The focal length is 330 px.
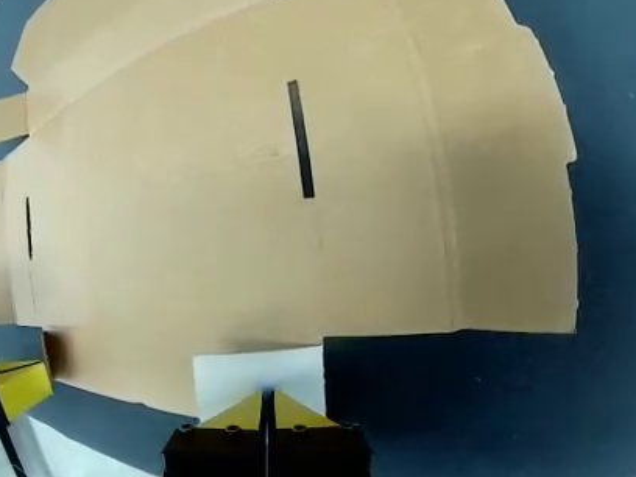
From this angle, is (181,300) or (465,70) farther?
(181,300)

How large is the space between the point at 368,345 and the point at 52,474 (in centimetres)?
298.4

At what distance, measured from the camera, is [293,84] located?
0.367 ft

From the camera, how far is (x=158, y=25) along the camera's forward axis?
13.0cm

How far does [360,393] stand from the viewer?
4.13 inches

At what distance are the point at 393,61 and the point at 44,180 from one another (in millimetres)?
206

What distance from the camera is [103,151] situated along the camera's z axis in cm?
13.7

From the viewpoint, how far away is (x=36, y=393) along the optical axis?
0.389 feet

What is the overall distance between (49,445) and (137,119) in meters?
2.584

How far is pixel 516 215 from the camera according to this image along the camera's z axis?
0.304 ft

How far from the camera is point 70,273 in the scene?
0.473ft

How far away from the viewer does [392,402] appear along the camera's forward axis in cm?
10.2

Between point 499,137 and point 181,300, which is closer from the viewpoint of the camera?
point 499,137

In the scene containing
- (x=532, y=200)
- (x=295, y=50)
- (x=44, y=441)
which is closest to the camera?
(x=532, y=200)

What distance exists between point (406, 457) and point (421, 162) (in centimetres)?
10.4

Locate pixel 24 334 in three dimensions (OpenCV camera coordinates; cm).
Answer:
(-21.9, 6.6, 16.6)

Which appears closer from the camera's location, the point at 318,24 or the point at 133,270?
the point at 318,24

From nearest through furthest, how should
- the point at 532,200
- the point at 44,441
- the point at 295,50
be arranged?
the point at 532,200 → the point at 295,50 → the point at 44,441

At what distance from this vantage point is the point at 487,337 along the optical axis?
95 mm

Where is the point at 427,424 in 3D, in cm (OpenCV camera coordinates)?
(4.1, 6.4, 9.8)

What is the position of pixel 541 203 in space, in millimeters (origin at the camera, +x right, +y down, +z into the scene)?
(75, -14, 90)

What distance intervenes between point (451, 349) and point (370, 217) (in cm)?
5.1
